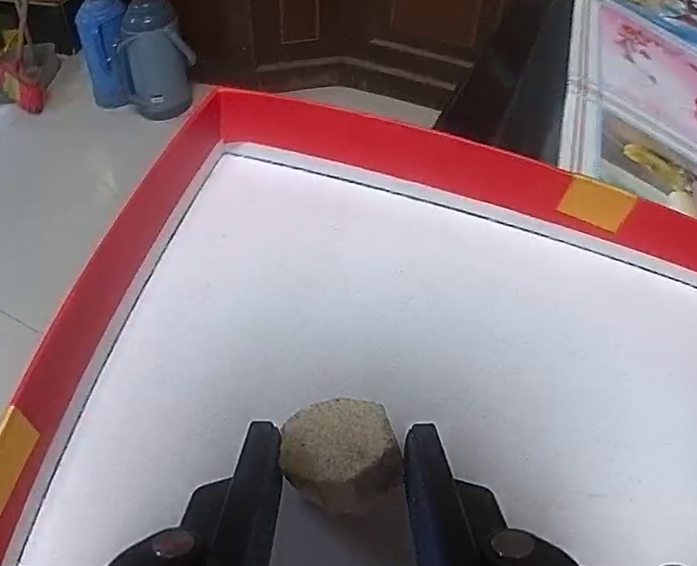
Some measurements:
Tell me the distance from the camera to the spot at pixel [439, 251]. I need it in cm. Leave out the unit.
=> 18
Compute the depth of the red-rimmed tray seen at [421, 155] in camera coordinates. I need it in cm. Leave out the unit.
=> 18
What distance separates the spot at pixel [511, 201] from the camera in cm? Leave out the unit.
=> 18
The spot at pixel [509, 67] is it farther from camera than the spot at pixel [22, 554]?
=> Yes.
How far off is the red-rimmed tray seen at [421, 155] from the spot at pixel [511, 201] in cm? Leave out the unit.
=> 3
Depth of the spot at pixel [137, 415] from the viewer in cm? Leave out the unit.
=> 14
